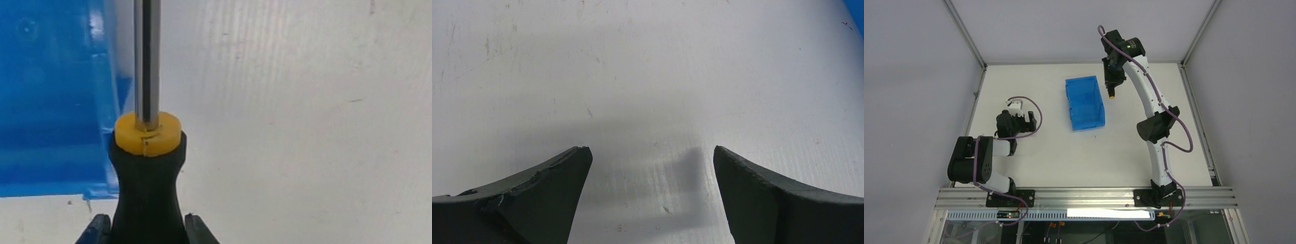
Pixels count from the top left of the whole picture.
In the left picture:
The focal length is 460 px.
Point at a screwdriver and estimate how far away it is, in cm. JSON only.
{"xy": [147, 173], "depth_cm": 12.5}
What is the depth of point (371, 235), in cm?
39.7
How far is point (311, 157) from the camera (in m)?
0.37
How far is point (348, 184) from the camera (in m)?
0.38
